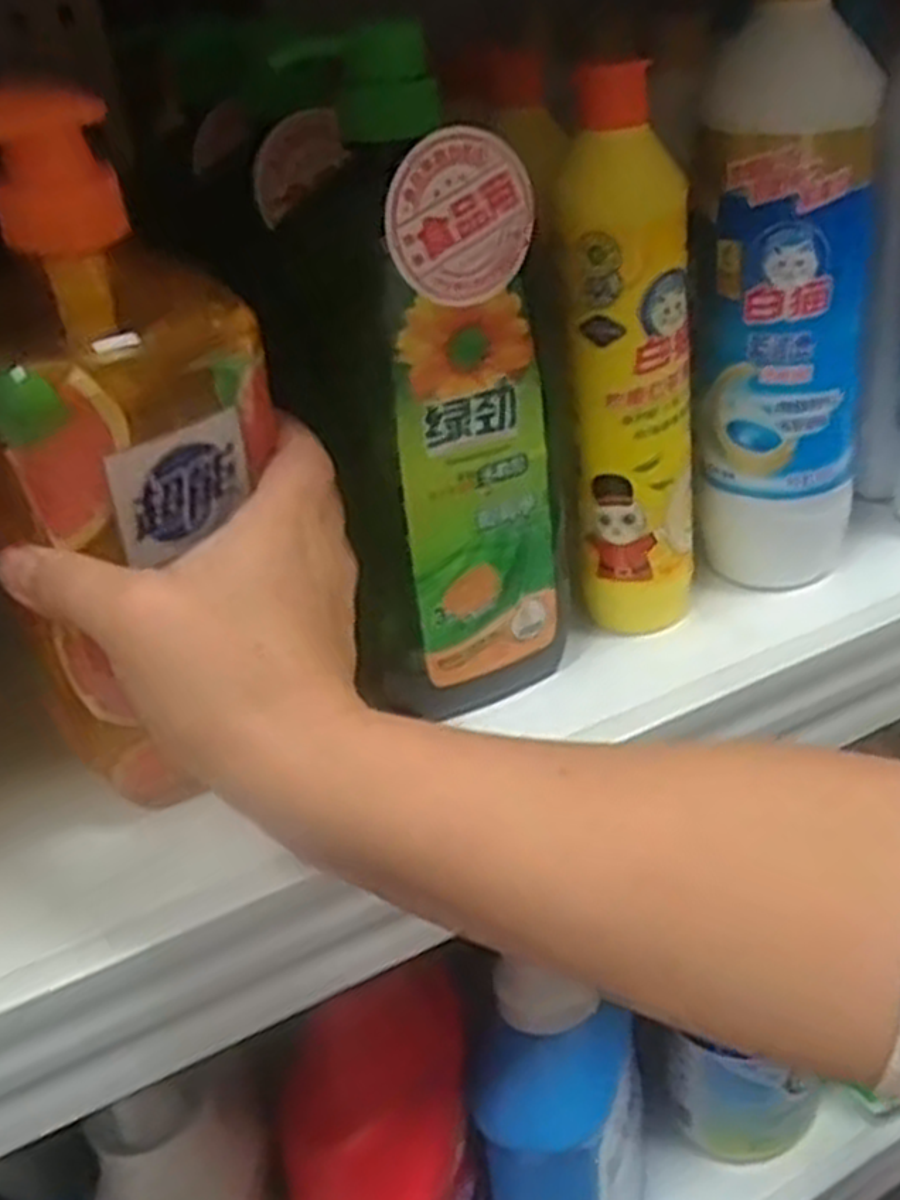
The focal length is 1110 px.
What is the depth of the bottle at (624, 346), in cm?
46.9
